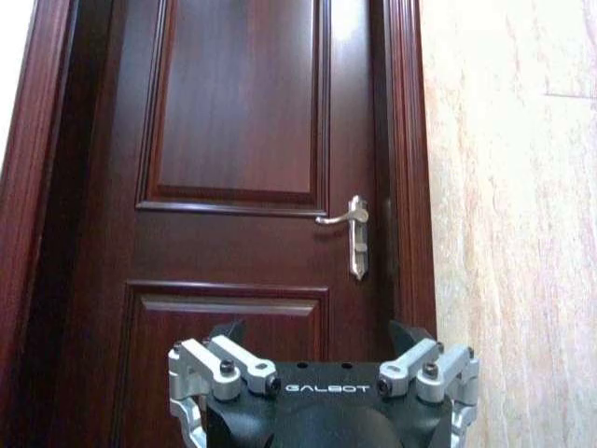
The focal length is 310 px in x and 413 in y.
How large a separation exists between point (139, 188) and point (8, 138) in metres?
0.219

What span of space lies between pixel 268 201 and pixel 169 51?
14.71 inches

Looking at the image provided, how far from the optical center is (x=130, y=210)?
0.665 metres

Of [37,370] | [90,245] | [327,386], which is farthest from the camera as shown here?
[90,245]

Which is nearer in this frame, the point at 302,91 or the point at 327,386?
the point at 327,386

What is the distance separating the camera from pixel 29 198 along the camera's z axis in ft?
1.787

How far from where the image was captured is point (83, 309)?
622 mm

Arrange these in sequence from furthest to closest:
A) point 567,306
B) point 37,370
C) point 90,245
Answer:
point 90,245 > point 567,306 > point 37,370

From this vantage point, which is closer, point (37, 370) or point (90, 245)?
point (37, 370)

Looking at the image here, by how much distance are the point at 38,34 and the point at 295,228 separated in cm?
58.9

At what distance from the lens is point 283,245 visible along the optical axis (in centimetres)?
67.4

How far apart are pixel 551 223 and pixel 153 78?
90.8 cm

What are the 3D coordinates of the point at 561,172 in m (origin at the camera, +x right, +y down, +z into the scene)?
(0.544, -0.082, 0.638)

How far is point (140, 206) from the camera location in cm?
66.8

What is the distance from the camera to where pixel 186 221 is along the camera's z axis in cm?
67.0

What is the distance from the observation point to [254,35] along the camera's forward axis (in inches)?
30.28

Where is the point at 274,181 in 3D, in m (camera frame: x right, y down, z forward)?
(-0.065, -0.075, 0.700)

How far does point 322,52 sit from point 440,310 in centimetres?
53.4

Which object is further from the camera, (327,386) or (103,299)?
(103,299)

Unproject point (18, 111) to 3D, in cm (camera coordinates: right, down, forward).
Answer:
(-53.5, -15.8, 57.0)

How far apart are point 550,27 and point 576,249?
0.395 meters

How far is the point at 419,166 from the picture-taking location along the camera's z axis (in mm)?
611

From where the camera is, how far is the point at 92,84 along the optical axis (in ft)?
2.214
